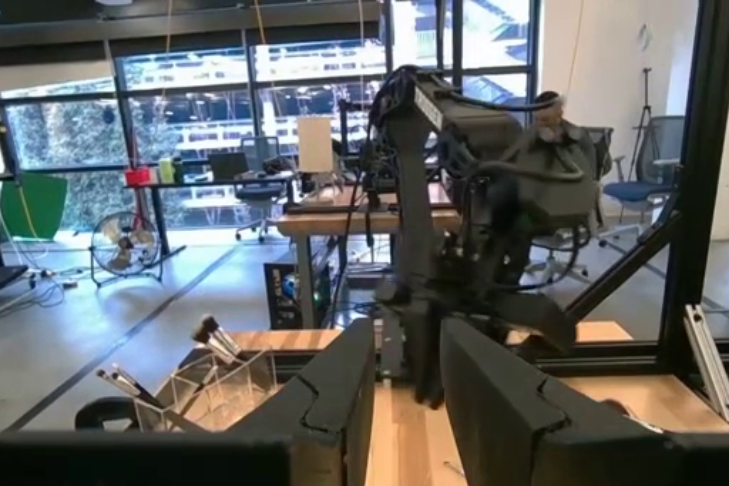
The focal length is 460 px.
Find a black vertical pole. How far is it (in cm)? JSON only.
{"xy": [701, 197], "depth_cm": 58.6}
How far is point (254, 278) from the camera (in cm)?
385.9
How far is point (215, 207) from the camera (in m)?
4.43
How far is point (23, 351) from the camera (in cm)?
275.7
